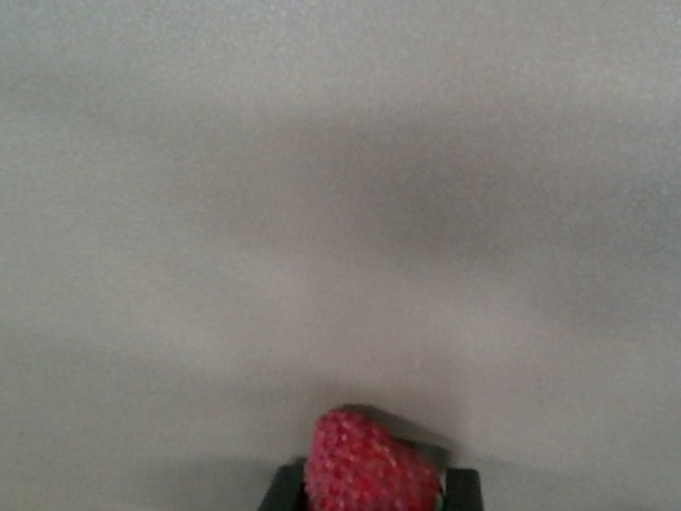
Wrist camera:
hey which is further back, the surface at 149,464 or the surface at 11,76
The more distant is the surface at 149,464.
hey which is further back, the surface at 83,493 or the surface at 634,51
The more distant is the surface at 83,493.
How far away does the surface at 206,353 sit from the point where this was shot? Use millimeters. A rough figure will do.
Depth: 155mm.
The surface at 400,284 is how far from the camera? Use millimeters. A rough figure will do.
The surface at 400,284 sits about 147mm away.
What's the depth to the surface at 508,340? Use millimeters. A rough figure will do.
Estimated at 149mm.
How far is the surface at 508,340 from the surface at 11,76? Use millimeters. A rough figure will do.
It's about 112mm.
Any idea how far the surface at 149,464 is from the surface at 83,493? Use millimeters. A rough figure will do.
Around 17mm, point to point.
